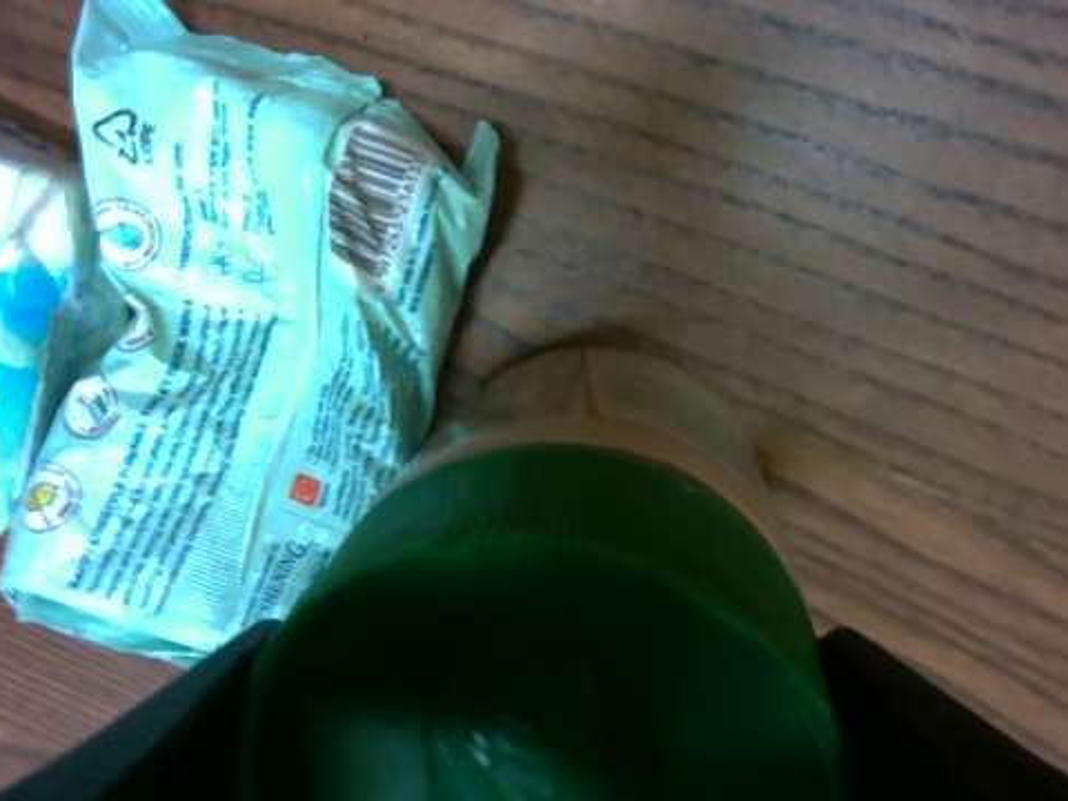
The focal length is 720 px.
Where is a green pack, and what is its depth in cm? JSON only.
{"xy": [292, 214], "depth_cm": 12.3}
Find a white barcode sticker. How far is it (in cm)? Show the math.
Location: (386, 163)
Edges: (349, 263), (394, 133)
Apparent size = sqrt((394 - 349)**2 + (263 - 133)**2) = 138 px
True size ~ 2.3 cm
Distance from the camera = focal length * true size / apparent size = 720 * 2.3 / 138 = 12.0 cm
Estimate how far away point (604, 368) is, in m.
0.138
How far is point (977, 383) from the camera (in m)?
0.140
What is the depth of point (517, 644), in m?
0.071
